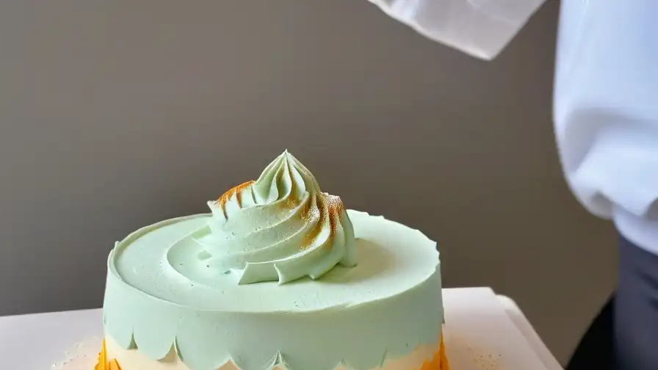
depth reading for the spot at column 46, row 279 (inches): 27.8
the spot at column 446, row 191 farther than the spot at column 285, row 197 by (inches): 6.2
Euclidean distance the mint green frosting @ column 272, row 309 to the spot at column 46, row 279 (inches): 8.7
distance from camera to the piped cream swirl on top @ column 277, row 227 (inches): 22.0
